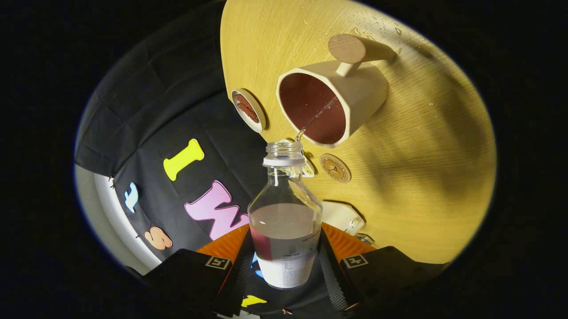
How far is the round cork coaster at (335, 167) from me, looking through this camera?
333mm
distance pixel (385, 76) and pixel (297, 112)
118mm
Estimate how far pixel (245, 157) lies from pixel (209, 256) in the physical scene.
672mm
